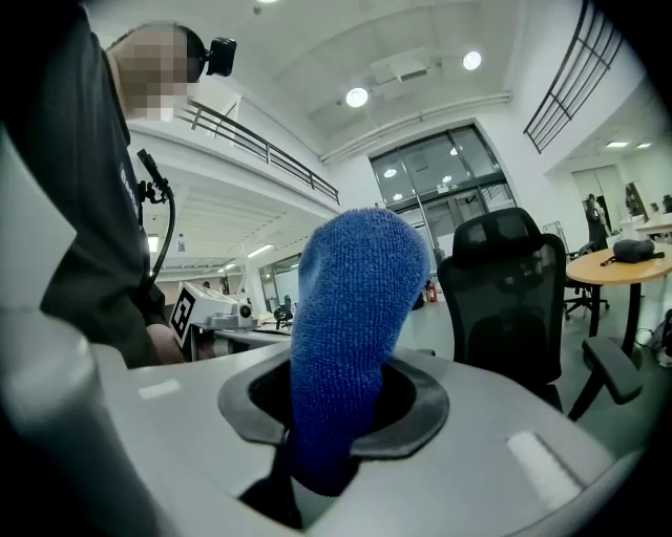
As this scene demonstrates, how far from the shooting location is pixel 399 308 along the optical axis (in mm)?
61

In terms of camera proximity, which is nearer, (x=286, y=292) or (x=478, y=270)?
(x=478, y=270)

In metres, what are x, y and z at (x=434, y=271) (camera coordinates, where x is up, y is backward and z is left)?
(-0.232, -3.685, -2.511)

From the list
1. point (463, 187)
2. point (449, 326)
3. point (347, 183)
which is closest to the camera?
point (449, 326)

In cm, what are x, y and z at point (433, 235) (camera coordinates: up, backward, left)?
(68.6, -369.2, -249.9)

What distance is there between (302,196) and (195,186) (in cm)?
166.6

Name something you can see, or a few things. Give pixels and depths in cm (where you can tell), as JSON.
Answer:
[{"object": "blue cloth", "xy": [352, 337], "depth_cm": 5.7}, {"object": "chair", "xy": [505, 305]}]

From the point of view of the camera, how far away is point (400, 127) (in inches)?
132.32

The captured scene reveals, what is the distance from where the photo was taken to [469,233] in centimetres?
50.2

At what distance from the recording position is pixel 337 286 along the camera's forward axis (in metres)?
0.06

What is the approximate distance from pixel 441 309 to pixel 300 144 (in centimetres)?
516.0

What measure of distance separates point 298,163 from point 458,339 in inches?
145.77

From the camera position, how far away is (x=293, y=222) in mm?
3273

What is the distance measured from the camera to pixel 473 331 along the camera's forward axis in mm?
485

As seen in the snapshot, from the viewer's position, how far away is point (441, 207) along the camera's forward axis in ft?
11.69

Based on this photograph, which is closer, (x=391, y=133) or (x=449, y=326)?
(x=449, y=326)

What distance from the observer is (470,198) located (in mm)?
3178

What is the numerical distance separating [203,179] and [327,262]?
6.518ft
